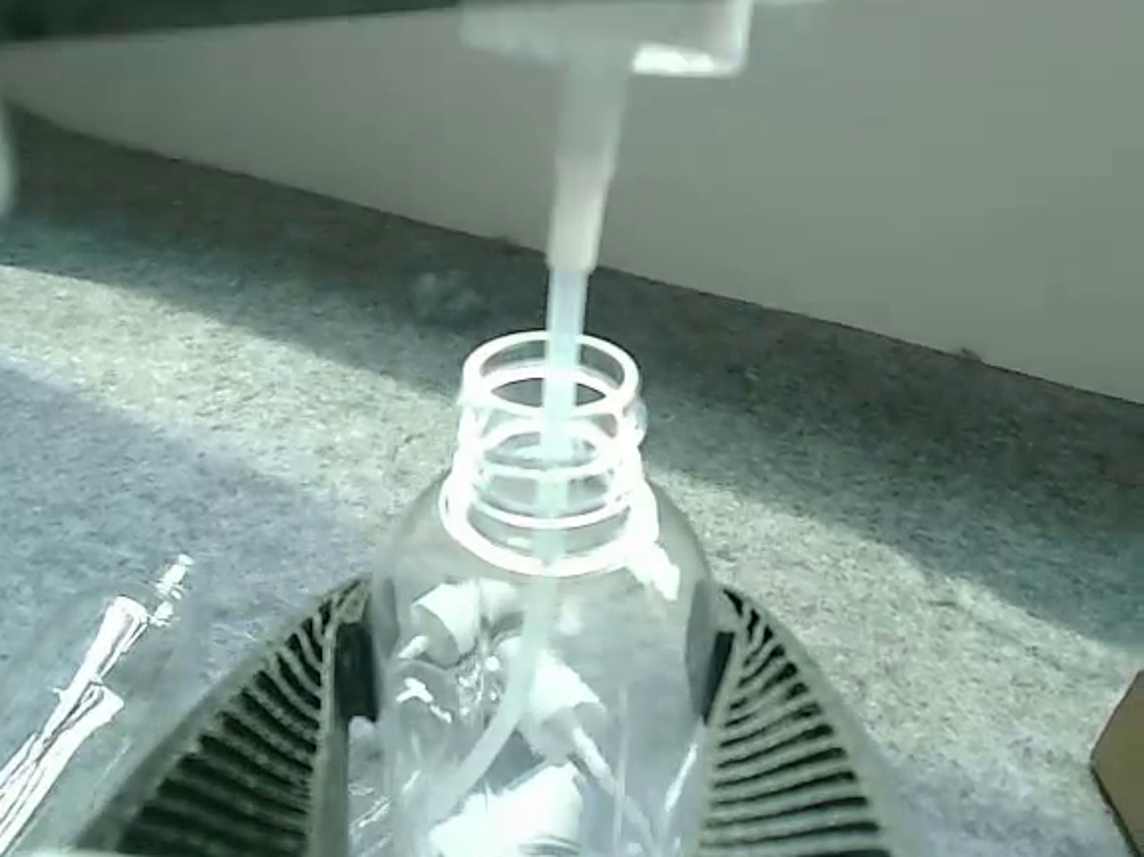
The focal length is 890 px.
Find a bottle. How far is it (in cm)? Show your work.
Location: (540, 629)
Endpoints: (373, 619), (715, 619)
Size in the image = 715 − 373 = 342 px
True size ≈ 4.4 cm
Distance = focal length × true size ÷ size in the image = 890 × 4.4 ÷ 342 = 11.5 cm
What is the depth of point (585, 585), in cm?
11.3
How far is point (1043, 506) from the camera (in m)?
0.344
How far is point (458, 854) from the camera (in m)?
0.124
